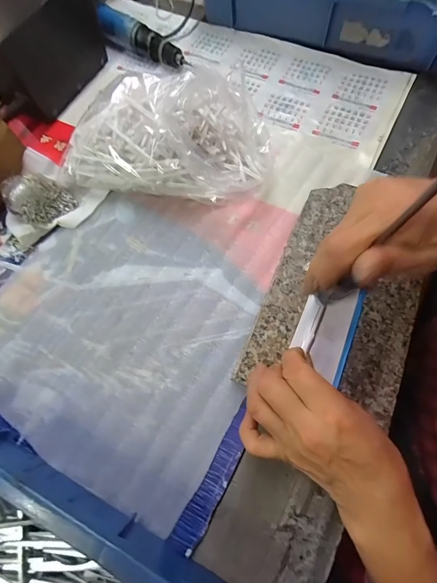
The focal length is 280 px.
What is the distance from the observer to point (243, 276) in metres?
0.32

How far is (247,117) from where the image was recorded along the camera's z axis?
0.34m

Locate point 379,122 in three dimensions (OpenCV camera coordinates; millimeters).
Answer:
(213, -222, 379)

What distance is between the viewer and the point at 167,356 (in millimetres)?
293

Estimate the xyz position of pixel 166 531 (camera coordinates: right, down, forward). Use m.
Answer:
(-0.045, 0.210, 0.238)

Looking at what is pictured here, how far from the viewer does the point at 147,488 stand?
24.9 cm

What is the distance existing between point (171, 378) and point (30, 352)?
160 mm

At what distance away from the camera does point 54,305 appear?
1.062 ft

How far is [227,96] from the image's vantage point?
322 millimetres

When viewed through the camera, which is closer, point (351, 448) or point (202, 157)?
point (351, 448)

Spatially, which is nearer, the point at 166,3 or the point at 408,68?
the point at 408,68

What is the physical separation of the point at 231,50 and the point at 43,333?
19.67 inches

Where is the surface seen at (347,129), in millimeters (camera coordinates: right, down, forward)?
(172, -214, 381)

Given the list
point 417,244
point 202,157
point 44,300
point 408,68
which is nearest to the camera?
point 417,244

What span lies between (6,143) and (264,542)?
509 mm

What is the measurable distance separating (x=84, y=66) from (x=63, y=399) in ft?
1.58

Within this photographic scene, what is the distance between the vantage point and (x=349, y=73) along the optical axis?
1.382ft

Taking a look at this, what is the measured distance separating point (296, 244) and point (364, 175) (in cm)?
13.9

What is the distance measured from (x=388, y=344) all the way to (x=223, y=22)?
551 millimetres

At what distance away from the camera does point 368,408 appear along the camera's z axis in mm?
234

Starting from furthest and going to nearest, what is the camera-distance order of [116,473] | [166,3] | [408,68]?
[166,3]
[408,68]
[116,473]

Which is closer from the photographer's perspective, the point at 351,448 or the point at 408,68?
the point at 351,448

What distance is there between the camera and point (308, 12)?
40.5cm
